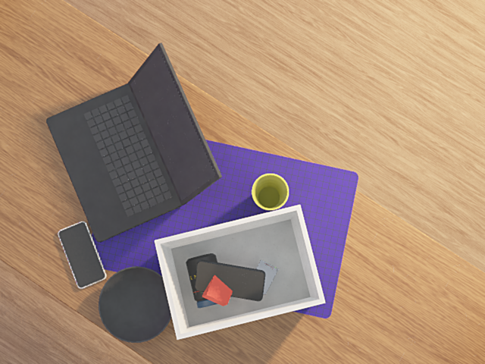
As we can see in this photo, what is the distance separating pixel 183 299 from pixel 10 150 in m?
0.53

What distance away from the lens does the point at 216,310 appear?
1681 mm

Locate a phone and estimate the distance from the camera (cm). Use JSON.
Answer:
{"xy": [82, 255], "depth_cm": 169.5}

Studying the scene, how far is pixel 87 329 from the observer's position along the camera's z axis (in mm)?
2362

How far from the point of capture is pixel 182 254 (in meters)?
1.70

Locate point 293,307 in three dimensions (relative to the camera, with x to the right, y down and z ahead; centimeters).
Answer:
(10.1, 24.7, 146.7)

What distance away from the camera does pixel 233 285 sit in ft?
5.23

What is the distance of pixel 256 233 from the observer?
170.4 cm

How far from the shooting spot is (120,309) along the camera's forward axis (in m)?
1.68

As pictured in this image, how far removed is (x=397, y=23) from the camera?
8.165 ft

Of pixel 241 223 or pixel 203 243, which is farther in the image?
pixel 203 243

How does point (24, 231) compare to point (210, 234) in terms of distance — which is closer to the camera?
point (210, 234)

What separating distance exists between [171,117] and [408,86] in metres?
1.10

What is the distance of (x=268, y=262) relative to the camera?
169.5cm

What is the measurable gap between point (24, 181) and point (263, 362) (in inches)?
27.02

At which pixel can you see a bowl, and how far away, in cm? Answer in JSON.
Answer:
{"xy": [135, 305], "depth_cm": 168.3}

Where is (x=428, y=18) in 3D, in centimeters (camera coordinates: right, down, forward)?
(62.2, -54.6, 249.0)

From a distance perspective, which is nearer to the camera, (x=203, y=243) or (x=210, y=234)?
(x=210, y=234)

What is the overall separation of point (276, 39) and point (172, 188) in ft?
3.14
